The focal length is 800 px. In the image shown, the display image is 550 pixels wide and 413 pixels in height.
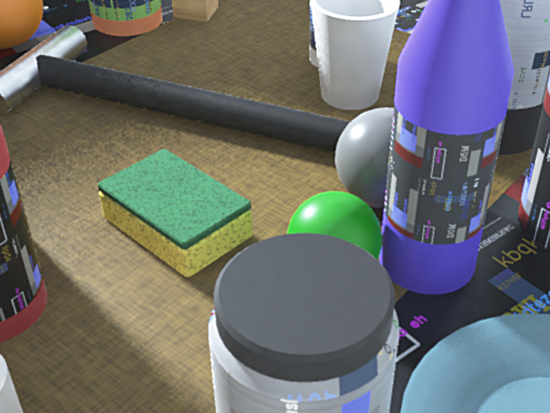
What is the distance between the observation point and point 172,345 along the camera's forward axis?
44.7 centimetres

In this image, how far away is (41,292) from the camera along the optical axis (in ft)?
1.527

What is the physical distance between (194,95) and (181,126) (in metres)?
0.028

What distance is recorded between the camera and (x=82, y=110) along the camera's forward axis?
640mm

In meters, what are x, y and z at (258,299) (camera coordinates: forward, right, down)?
(0.304, -0.006, 0.035)

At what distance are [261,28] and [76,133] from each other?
0.734 ft

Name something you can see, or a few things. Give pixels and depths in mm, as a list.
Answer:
- cup [352, 41]: 592 mm
- jar [303, 364]: 283 mm

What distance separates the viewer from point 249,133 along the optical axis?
61.2 cm

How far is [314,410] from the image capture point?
294 mm

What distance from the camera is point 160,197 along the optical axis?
504 millimetres

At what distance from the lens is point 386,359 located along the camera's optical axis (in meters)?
0.304

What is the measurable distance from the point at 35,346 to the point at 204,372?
3.80 inches

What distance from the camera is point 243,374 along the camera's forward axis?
29.8cm

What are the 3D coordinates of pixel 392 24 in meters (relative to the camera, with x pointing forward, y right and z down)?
(0.599, 0.089, -0.138)
